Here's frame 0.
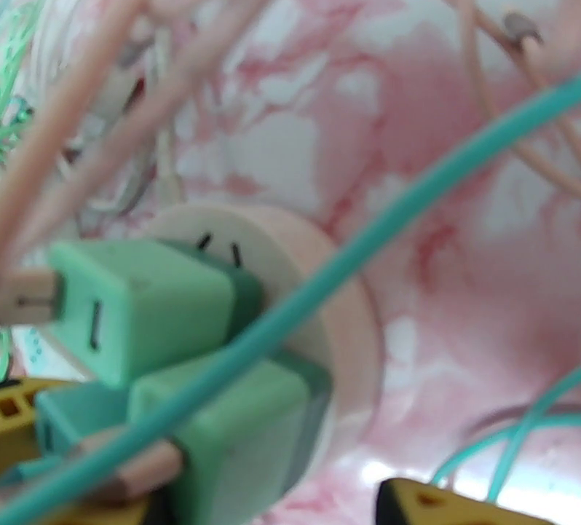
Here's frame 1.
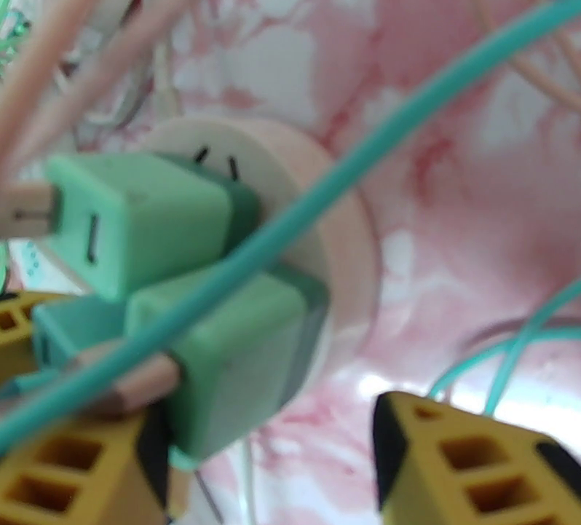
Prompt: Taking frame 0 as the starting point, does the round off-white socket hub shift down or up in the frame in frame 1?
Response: up

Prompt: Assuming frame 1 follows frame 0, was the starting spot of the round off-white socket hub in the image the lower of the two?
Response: yes

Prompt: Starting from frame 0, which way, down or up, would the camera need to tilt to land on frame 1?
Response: down

